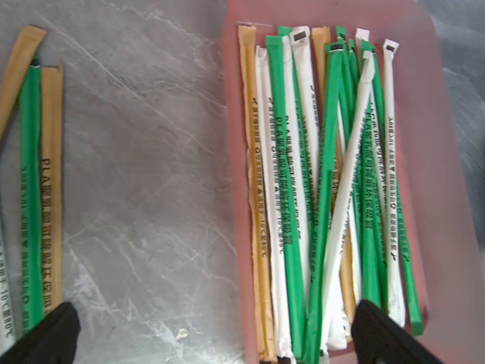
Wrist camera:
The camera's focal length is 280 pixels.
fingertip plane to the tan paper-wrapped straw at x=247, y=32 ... 0.19 metres.
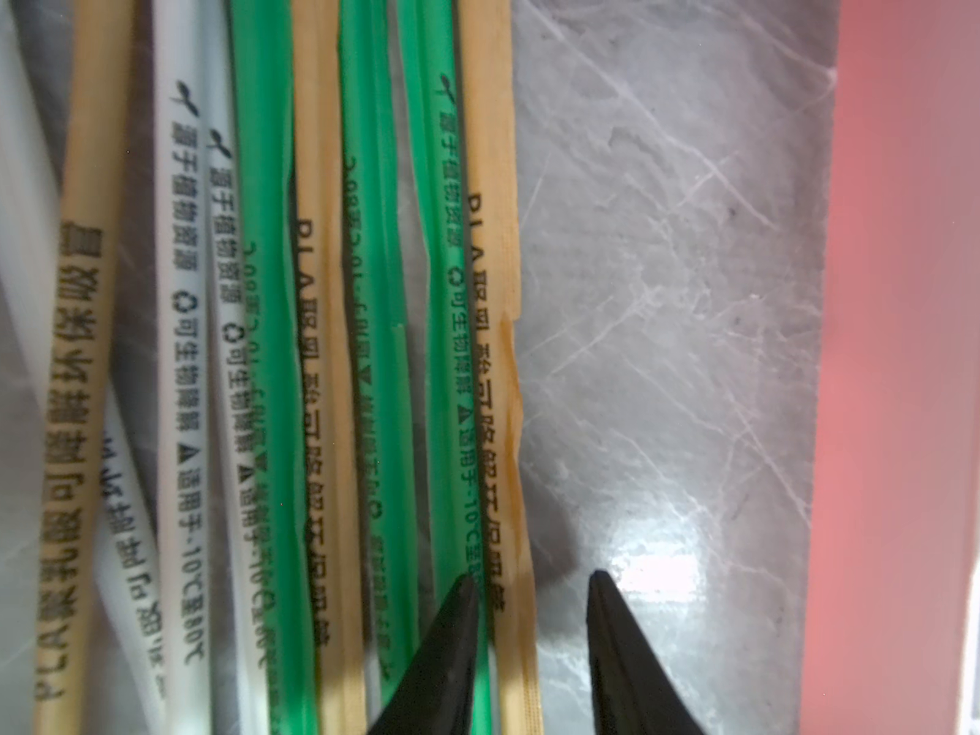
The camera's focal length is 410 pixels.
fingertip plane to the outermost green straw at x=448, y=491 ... 0.01 metres.
